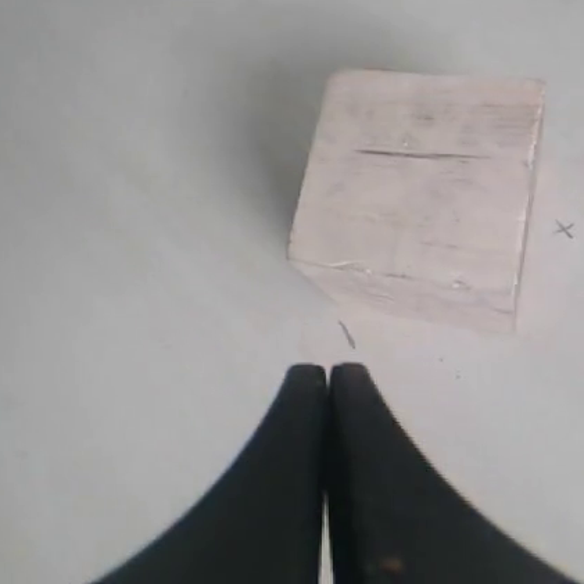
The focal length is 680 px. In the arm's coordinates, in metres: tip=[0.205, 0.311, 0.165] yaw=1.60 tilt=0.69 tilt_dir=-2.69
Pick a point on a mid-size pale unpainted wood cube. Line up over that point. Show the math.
Mid-size pale unpainted wood cube: pixel (414, 212)
Spot straight below the gripper: (449, 408)
Offset right in the image: about 0.000 m
Offset up in the image: about 0.064 m
Image right, in the arm's axes = (cos(yaw), sin(yaw)) = (cos(1.60), sin(1.60)) = (-0.029, 1.000)
Image up, in the arm's axes = (-sin(yaw), cos(yaw)) = (-1.000, -0.029)
Move = offset right * image right + offset up * image up = 0.000 * (-0.029, 1.000) + 0.064 * (-1.000, -0.029) = (-0.064, -0.002) m
New position = tip + move = (0.205, 0.311) + (-0.064, -0.002) = (0.141, 0.309) m
Length of the move = sqrt((-0.064)^2 + (-0.002)^2) = 0.064 m
Lined up before moving (within 0.02 m)? 0.064 >= 0.02, so no
